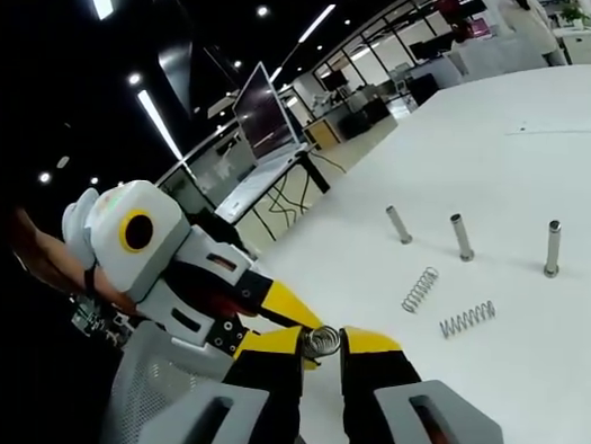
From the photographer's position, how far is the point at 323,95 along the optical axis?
4.871 metres

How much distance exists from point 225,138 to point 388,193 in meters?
5.523

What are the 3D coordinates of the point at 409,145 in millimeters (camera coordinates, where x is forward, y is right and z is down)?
(562, 300, -206)

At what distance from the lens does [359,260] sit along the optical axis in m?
0.337

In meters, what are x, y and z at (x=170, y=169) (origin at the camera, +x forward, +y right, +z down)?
(4.901, -2.913, -1.205)

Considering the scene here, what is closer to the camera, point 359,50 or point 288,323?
point 288,323

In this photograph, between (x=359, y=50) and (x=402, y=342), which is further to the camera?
(x=359, y=50)

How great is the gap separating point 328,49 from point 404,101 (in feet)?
7.699

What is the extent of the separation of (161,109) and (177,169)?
1671 mm

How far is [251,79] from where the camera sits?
0.562 m

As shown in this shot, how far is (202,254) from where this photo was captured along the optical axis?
0.550 ft

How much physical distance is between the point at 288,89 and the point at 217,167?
250.7 cm

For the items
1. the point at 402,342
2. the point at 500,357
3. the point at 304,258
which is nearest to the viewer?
the point at 500,357

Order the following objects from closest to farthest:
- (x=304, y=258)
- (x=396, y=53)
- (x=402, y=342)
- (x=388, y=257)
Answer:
(x=402, y=342)
(x=388, y=257)
(x=304, y=258)
(x=396, y=53)

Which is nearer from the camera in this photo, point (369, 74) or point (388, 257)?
point (388, 257)

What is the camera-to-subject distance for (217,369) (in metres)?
0.265

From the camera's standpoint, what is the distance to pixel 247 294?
0.147 m

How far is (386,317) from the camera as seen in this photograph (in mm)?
228

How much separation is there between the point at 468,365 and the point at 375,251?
21.6 cm

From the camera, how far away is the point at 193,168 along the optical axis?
5121 millimetres

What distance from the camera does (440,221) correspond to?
28.1cm

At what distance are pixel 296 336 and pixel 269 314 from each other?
0.162ft

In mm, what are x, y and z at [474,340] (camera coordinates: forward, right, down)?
(139, 147, 101)
